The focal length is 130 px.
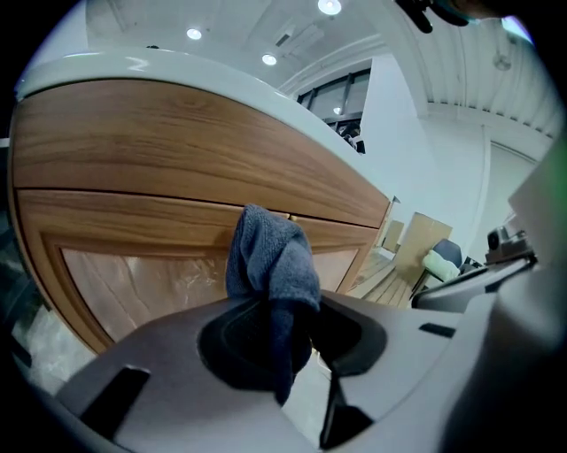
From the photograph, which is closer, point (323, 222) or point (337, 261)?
point (323, 222)

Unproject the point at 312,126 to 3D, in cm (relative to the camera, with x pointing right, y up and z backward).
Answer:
(2.4, 9.0, -10.3)

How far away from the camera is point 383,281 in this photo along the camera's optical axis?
1.166m

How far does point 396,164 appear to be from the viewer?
1.720m

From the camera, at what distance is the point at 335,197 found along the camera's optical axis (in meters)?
0.154

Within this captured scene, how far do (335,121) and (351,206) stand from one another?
4079 mm

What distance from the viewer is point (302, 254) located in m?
0.083

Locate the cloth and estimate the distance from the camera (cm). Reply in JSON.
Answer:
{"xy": [269, 262], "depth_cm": 7.8}

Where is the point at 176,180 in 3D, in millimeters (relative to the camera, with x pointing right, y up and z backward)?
(-68, 29, -69)

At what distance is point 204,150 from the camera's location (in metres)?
0.071

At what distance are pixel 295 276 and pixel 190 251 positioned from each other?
0.278 feet

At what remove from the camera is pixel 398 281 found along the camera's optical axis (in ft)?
4.241

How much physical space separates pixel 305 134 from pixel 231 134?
0.063m

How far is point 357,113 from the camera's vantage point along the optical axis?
94.60 inches

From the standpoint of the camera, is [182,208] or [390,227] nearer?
[182,208]

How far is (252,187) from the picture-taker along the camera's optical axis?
98mm

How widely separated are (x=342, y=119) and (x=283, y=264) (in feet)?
13.487

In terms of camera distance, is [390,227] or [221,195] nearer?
[221,195]
